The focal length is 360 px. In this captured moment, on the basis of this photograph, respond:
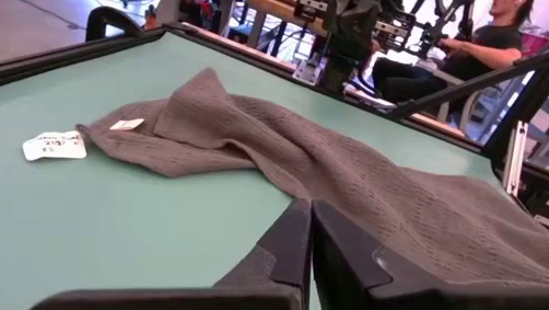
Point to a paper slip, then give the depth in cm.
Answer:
(54, 146), 34.7 cm

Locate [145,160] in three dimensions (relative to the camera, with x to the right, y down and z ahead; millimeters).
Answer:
(-131, 6, 361)

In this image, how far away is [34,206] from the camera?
0.934 ft

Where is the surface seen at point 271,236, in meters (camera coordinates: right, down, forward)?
(-0.001, 0.018, 0.080)

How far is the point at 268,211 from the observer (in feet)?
1.217

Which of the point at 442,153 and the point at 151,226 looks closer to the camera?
the point at 151,226

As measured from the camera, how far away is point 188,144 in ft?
1.352

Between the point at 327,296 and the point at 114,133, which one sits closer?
the point at 327,296

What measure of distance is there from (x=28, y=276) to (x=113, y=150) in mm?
151

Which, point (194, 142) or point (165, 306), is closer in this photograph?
point (165, 306)

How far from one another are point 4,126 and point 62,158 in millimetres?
79

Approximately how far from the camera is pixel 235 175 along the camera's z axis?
0.407 metres

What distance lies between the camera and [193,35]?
82.8cm

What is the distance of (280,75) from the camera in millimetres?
776

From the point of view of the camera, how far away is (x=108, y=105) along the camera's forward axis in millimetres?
456

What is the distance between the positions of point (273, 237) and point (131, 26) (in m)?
0.708

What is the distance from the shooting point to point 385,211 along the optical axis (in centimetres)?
37.8

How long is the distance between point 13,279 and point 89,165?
5.33 inches

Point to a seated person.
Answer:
[476,35]
